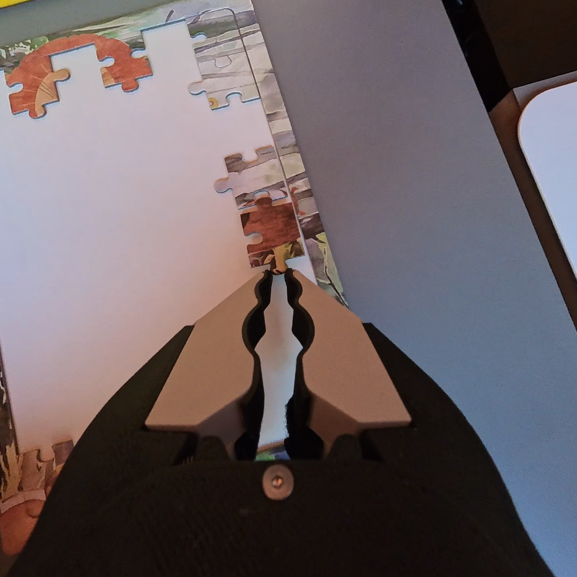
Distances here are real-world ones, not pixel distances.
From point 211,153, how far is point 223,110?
0.030 meters

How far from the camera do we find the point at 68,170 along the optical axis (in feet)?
0.545

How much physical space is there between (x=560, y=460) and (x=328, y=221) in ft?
0.602

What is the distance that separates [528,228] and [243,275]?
17.3cm

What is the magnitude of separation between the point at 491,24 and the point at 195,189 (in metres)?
0.220

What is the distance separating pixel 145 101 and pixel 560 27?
0.272m

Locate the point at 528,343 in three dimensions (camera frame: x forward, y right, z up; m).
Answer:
(0.155, 0.136, -0.032)

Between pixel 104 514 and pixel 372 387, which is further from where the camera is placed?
pixel 372 387

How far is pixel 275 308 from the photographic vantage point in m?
0.156

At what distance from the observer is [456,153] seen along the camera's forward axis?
0.170 metres

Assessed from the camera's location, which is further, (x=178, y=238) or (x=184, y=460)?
(x=178, y=238)

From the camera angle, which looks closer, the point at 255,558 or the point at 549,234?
the point at 255,558

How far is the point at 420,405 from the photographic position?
6.8 centimetres

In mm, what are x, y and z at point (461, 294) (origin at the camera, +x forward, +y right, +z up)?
(158, 100, -4)

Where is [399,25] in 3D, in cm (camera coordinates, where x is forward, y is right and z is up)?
(18.2, 7.2, 17.1)

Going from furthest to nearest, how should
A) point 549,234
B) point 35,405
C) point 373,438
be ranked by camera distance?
1. point 549,234
2. point 35,405
3. point 373,438

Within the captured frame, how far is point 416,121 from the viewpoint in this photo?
0.568 ft

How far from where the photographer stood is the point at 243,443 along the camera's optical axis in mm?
144

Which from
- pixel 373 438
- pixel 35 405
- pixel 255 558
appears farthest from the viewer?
pixel 35 405

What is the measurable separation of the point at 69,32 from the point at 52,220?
0.129 m

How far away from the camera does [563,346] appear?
6.09 inches

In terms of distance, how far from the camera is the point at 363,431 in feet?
0.205

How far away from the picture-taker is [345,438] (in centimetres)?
5.9
